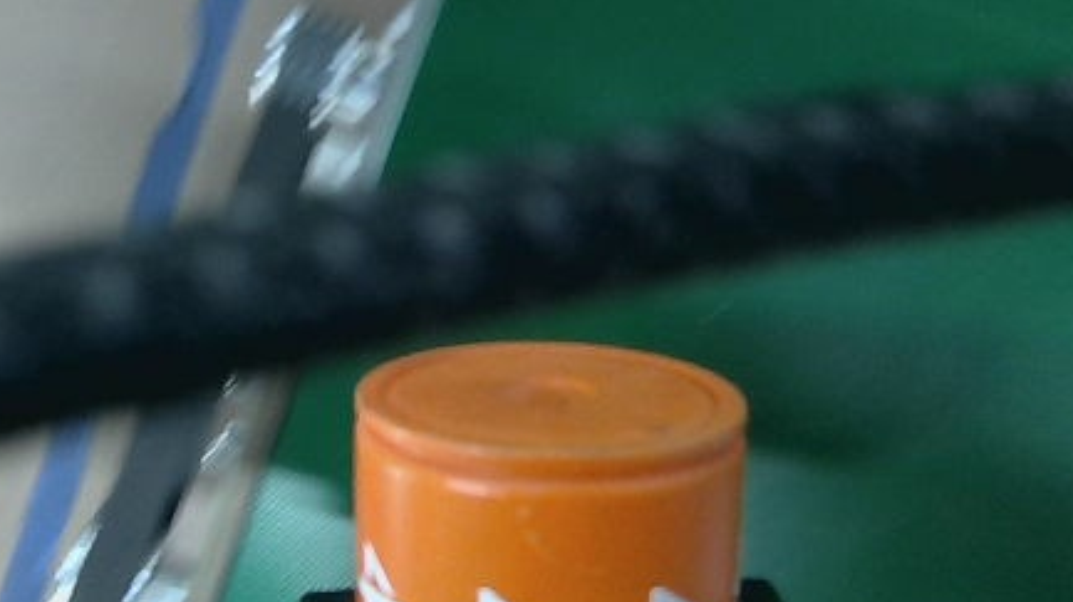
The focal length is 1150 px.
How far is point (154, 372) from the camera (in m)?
0.174
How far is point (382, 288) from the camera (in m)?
0.184
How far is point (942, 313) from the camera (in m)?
0.187
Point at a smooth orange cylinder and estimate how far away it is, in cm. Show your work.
Pixel: (543, 484)
Opposite edges: (357, 585), (733, 587)
Size in pixels = √((733 − 357)² + (587 − 585)²) = 376 px
Real size ≈ 4.3 cm
Distance from the camera = focal length × real size / size in pixels = 1150 × 4.3 / 376 = 13.2 cm
